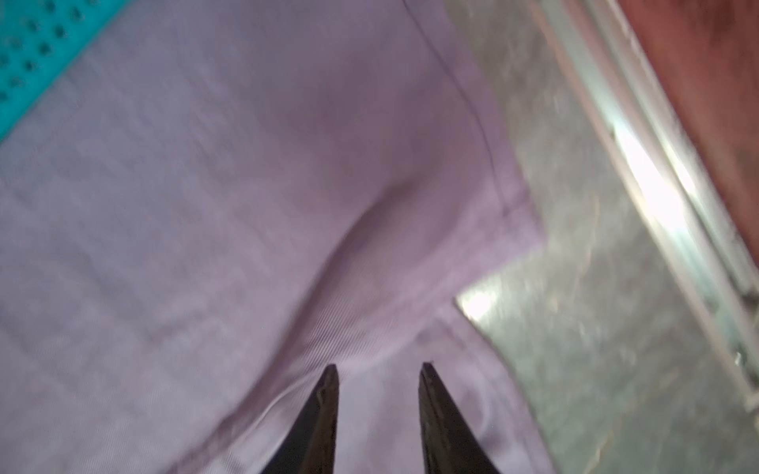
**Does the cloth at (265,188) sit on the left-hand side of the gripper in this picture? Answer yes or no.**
Yes

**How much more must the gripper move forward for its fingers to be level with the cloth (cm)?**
8.0 centimetres

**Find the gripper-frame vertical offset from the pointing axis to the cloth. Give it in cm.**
Up 4.2 centimetres

